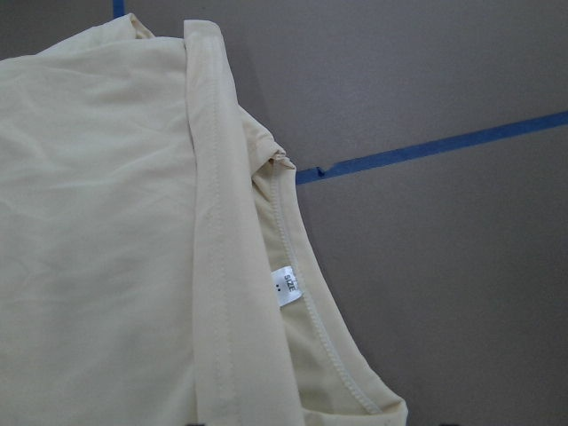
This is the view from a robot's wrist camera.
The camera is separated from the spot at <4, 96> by 30.0 centimeters.
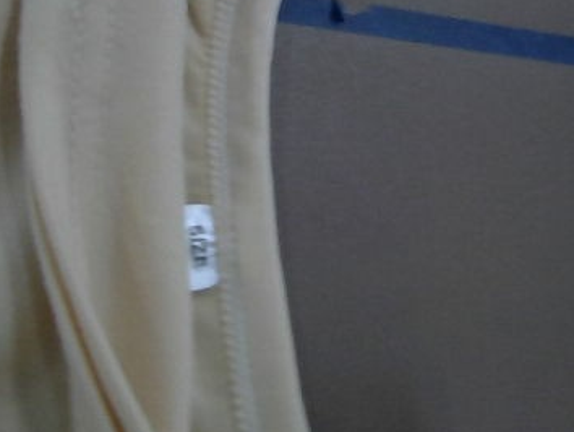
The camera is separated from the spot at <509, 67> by 22.2 centimeters.
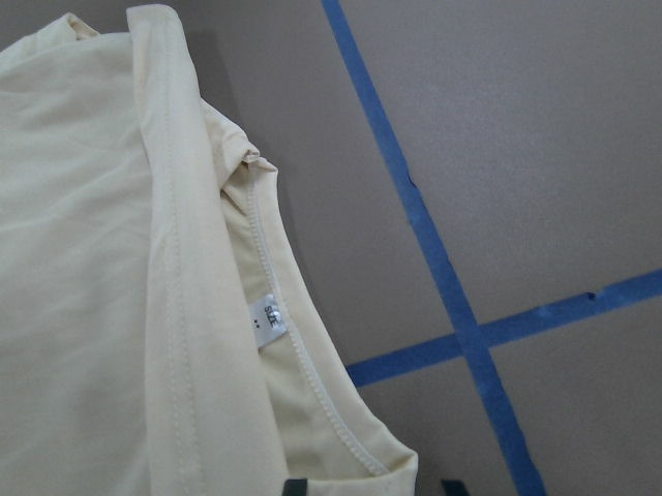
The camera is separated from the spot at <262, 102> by 27.2 centimeters.
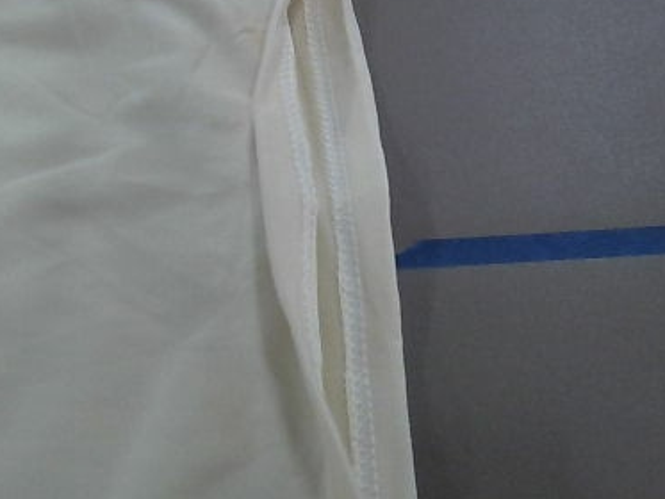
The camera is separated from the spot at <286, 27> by 30.5 centimeters.
